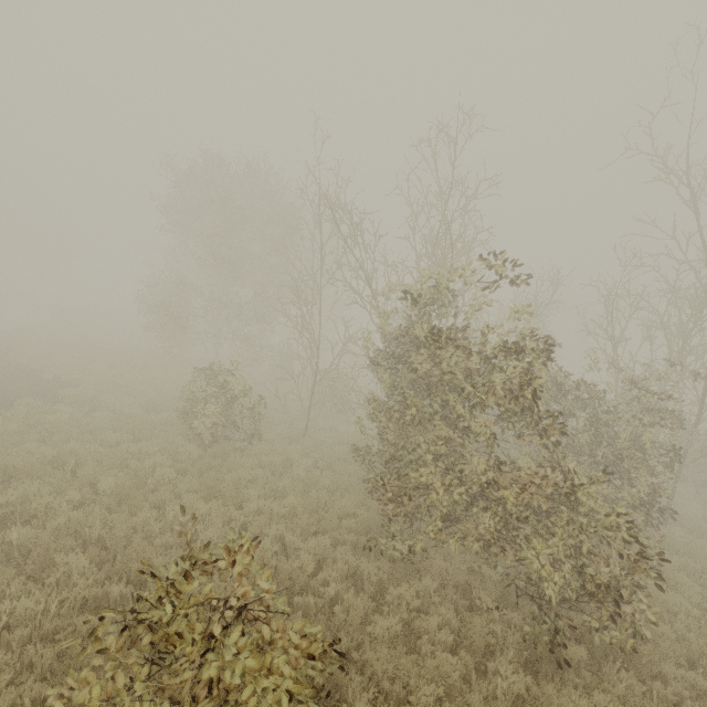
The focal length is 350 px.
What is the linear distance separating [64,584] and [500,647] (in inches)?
275

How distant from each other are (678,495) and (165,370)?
28190mm

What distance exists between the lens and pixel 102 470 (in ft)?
29.4

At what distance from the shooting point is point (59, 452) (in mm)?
8898

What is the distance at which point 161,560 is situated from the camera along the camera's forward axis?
19.3ft

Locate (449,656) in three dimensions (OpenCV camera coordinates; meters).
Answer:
(1.45, 4.59, 5.36)

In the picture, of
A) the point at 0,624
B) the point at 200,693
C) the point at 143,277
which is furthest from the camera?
the point at 143,277

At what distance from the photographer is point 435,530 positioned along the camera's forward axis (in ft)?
19.9

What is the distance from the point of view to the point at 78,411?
40.1ft

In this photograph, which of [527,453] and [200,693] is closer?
[200,693]

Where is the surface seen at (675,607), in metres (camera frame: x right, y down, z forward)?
(6.99, 5.50, 7.67)

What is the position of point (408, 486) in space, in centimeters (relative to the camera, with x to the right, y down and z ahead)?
(100, 243, 645)

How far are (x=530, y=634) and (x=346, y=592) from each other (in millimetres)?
3357

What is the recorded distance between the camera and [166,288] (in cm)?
2381

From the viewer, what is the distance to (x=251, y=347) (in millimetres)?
23938

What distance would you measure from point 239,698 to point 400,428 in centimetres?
640

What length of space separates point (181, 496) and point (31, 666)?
4086 millimetres

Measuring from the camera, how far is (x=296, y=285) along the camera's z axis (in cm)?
1348

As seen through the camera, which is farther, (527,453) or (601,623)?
(527,453)

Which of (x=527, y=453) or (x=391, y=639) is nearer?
(x=391, y=639)

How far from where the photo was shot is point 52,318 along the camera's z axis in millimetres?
33375

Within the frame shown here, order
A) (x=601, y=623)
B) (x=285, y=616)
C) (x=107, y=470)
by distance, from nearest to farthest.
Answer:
(x=285, y=616) → (x=601, y=623) → (x=107, y=470)
